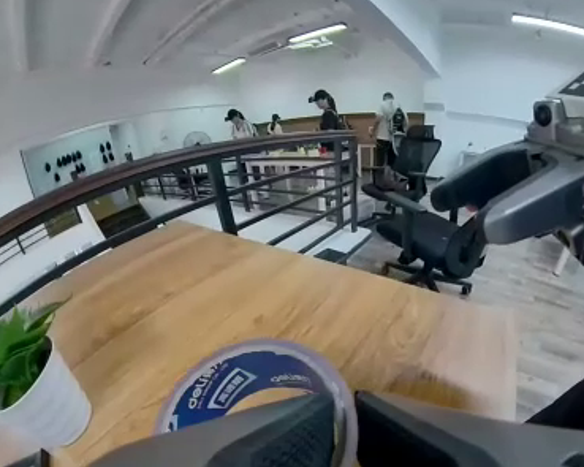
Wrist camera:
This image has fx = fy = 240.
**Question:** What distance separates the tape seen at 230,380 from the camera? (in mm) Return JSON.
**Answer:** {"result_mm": 118}

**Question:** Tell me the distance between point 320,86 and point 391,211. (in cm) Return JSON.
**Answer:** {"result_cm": 386.7}

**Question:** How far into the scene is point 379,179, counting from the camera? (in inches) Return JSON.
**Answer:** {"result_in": 87.8}

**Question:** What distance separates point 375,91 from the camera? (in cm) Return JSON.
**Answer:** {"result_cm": 427.9}

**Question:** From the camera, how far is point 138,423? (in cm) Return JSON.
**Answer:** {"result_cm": 20.2}

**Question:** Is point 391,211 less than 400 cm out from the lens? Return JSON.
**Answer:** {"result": true}

